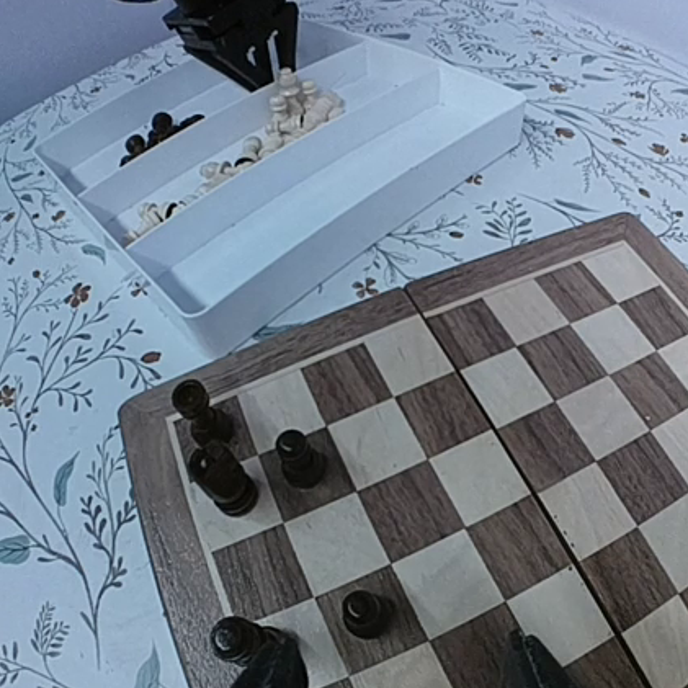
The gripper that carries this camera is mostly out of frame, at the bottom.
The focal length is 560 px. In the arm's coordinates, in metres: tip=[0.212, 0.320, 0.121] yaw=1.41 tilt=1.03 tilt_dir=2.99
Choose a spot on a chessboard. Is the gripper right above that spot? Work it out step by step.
Chessboard: pixel (572, 463)
Spot straight below the gripper: (407, 684)
Error right in the image ≈ 0.066 m
Error up in the image ≈ 0.079 m
Image right, in the arm's axes = (cos(yaw), sin(yaw)) = (cos(1.41), sin(1.41)) = (0.160, 0.987)
Image up, in the arm's axes = (-sin(yaw), cos(yaw)) = (-0.987, 0.160)
Move = error right * image right + error up * image up = 0.066 * (0.160, 0.987) + 0.079 * (-0.987, 0.160) = (-0.067, 0.078) m
Goal = tip + move = (0.212, 0.320) + (-0.067, 0.078) = (0.145, 0.398) m
Length of the move = sqrt((-0.067)^2 + 0.078^2) = 0.103 m
Lined up (within 0.02 m)? 0.103 >= 0.02, so no
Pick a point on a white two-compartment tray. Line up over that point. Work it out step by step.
White two-compartment tray: pixel (237, 255)
Spot straight below the gripper: (407, 684)
Error right in the image ≈ -0.090 m
Error up in the image ≈ 0.223 m
Image right, in the arm's axes = (cos(yaw), sin(yaw)) = (cos(1.41), sin(1.41)) = (0.160, 0.987)
Image up, in the arm's axes = (-sin(yaw), cos(yaw)) = (-0.987, 0.160)
Move = error right * image right + error up * image up = -0.090 * (0.160, 0.987) + 0.223 * (-0.987, 0.160) = (-0.235, -0.053) m
Goal = tip + move = (0.212, 0.320) + (-0.235, -0.053) = (-0.023, 0.267) m
Length of the move = sqrt((-0.235)^2 + (-0.053)^2) = 0.241 m
Lined up before the move (within 0.02 m)? 0.241 >= 0.02, so no
